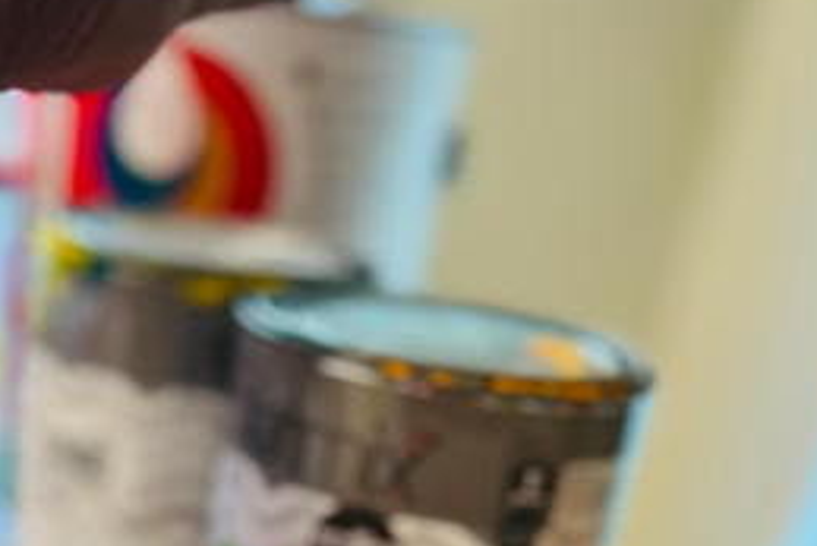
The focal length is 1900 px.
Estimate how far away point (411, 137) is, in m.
0.59
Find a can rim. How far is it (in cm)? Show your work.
Position in the image: (446, 373)
Endpoints: (238, 323), (651, 386)
Apparent size = √((651 - 238)² + (386 - 323)²) = 418 px
Actual size ≈ 9.4 cm
Depth = focal length · actual size / apparent size = 1900 · 9.4 / 418 = 42.7 cm
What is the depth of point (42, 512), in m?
0.53
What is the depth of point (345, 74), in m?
0.56
